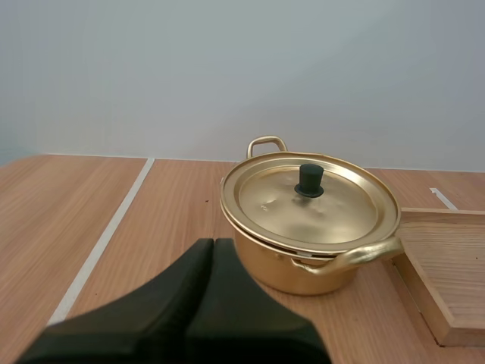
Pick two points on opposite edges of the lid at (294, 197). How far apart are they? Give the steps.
Actual span: about 16.8 cm
Opposite edges: (228, 174), (393, 232)
Apparent span = sqrt((393 - 228)^2 + (232 - 174)^2) = 175 px
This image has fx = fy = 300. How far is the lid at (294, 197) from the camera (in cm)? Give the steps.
Distance from the camera = focal length * actual span / apparent span = 300 * 16.8 / 175 = 28.8 cm
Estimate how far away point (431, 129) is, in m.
0.470
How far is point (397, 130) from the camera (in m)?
0.471
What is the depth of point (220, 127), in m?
0.470
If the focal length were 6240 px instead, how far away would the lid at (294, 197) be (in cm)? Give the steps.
Distance from the camera = focal length * actual span / apparent span = 6240 * 16.8 / 175 = 599.0 cm
